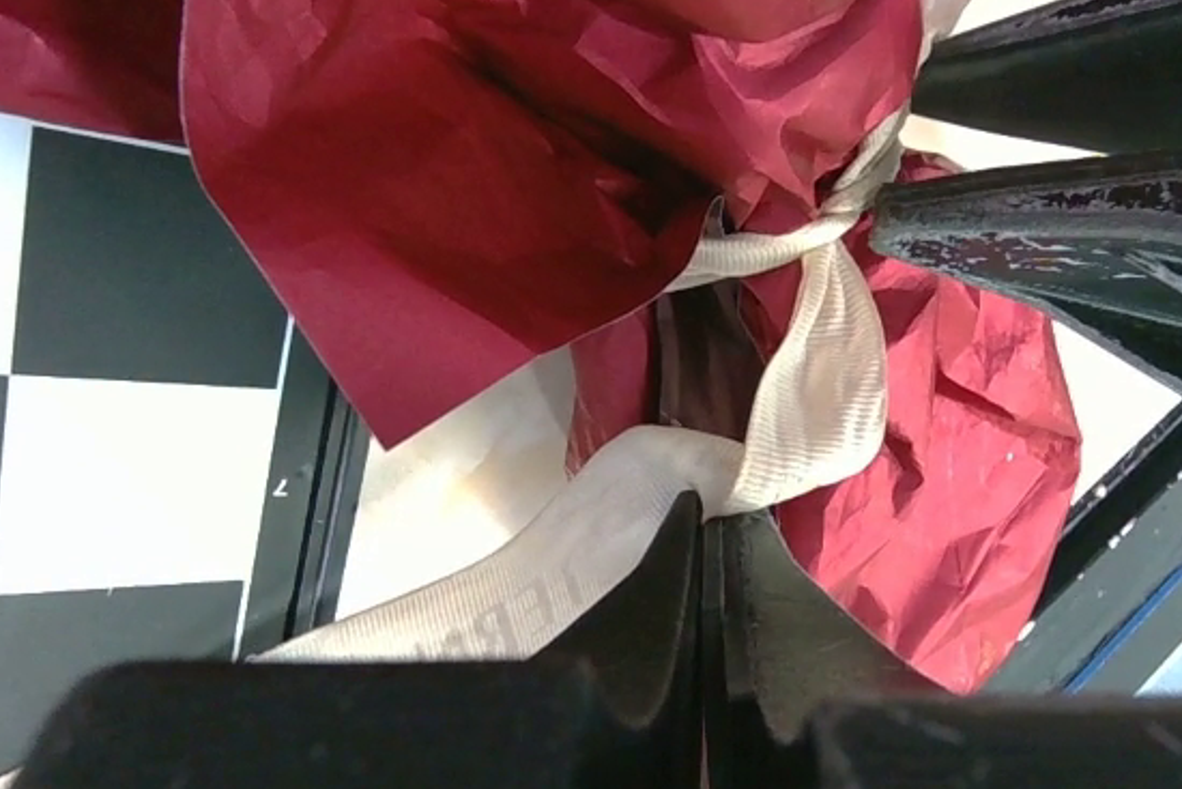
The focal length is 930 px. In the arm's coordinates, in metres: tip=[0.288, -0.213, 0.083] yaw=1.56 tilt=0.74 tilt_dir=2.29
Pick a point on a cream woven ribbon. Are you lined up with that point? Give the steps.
Cream woven ribbon: pixel (581, 549)
Spot straight below the gripper: (611, 426)
Offset right in the picture ≈ -0.020 m
Offset up in the picture ≈ -0.007 m
Picture right, in the arm's axes = (cos(yaw), sin(yaw)) = (cos(1.56), sin(1.56)) = (0.011, 1.000)
Picture up, in the arm's axes = (-sin(yaw), cos(yaw)) = (-1.000, 0.011)
Move = offset right · picture right + offset up · picture up = -0.020 · (0.011, 1.000) + (-0.007) · (-1.000, 0.011) = (0.007, -0.020) m
Goal = tip + move = (0.288, -0.213) + (0.007, -0.020) = (0.295, -0.233) m
Distance to move = √(0.007² + (-0.020)²) = 0.021 m
Lined up (within 0.02 m)? 0.021 ≥ 0.02, so no
